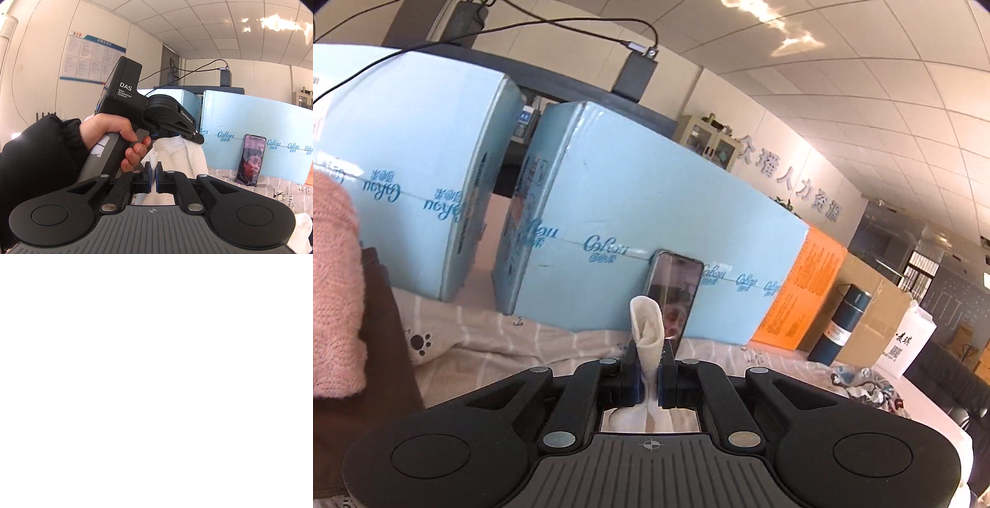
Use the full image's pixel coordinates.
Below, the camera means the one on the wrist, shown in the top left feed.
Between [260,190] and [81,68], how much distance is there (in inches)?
92.98

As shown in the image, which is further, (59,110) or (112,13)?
(112,13)

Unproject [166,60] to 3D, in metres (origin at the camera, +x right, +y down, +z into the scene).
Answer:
(0.290, -1.805, 3.674)

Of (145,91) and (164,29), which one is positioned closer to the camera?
(145,91)

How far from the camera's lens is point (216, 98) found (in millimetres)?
439

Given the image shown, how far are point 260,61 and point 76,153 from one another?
4642mm

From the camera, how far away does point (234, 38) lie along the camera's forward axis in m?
2.451

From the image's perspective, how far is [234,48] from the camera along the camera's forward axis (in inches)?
114.83

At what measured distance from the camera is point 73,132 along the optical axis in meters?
0.152

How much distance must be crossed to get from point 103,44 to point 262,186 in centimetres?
264.6

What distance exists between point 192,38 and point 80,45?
2.448 m

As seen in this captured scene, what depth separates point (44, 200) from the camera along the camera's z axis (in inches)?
1.85

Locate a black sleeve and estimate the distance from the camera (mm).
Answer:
(39,156), 118 mm

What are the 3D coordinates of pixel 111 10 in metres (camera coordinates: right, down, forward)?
(-0.789, -2.111, 1.923)

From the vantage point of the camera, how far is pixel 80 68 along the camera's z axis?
1848 mm

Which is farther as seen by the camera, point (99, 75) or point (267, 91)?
point (267, 91)

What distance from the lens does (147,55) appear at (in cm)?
300.9

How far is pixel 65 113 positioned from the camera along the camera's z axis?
1.784 m
